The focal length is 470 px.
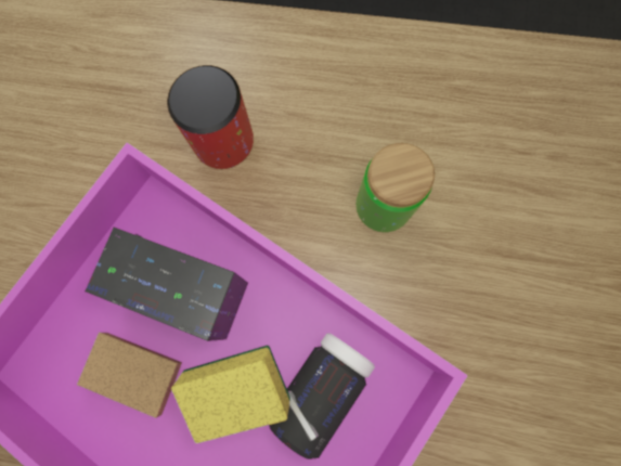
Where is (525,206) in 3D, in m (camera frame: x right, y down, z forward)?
(0.234, -0.030, 0.542)

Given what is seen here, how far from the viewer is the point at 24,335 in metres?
0.505

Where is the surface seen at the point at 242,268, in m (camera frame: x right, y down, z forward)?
(-0.077, 0.039, 0.526)

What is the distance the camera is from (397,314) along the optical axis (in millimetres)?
519

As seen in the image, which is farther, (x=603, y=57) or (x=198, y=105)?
(x=603, y=57)

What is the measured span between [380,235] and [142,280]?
26.0 cm

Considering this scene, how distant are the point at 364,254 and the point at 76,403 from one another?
354 millimetres

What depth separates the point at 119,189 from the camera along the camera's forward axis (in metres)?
0.505

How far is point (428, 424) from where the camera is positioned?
1.396 feet

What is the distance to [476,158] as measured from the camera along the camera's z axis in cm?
55.4

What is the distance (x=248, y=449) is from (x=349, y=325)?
16.5 cm

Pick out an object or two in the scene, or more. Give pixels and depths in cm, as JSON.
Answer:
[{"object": "can", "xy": [211, 116], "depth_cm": 44.9}, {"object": "jar", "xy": [323, 396], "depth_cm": 44.0}, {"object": "box", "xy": [167, 285], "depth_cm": 42.6}]

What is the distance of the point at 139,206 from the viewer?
1.778ft

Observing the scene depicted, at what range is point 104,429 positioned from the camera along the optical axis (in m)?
0.492

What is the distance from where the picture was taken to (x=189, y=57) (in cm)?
58.4

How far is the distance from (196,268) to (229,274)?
3.1 cm
